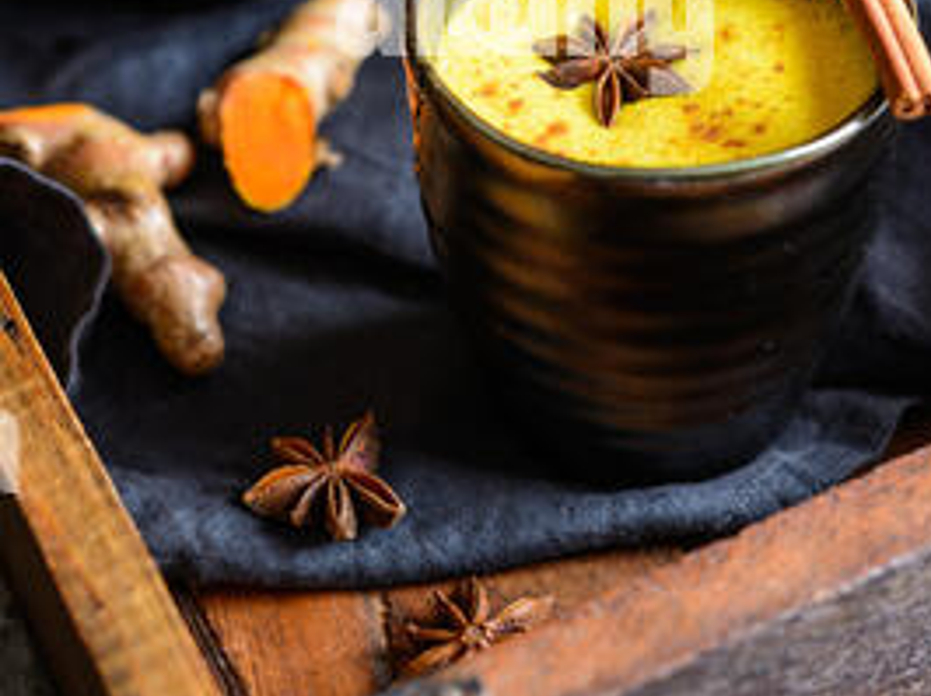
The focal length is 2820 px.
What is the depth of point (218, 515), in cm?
48.2
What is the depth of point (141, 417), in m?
0.504
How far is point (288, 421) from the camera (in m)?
0.503
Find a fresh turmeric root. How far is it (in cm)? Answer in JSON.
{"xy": [292, 96], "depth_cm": 55.2}
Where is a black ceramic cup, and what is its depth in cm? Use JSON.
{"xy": [638, 246], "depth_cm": 44.2}
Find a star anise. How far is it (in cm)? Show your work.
Pixel: (327, 484)
Edge pixels: (250, 487), (383, 480)
Size in the image = √((383 − 250)² + (487 − 480)²) = 133 px
Real size ≈ 2.3 cm
Distance from the camera = focal length × real size ÷ size in the image = 2820 × 2.3 ÷ 133 = 48.8 cm
